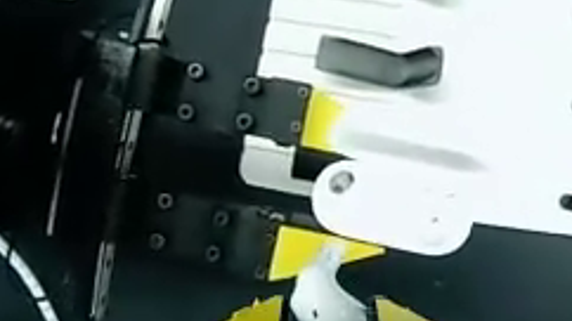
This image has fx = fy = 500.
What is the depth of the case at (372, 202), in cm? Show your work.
Real span: about 5.0 cm
Opposite edges: (315, 188), (471, 227)
Apparent span = sqrt((471 - 315)^2 + (227 - 188)^2) = 161 px
Distance from the camera = focal length * real span / apparent span = 500 * 5.0 / 161 = 15.5 cm
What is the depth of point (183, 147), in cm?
30.3
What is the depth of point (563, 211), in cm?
27.9
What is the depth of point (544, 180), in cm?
28.2
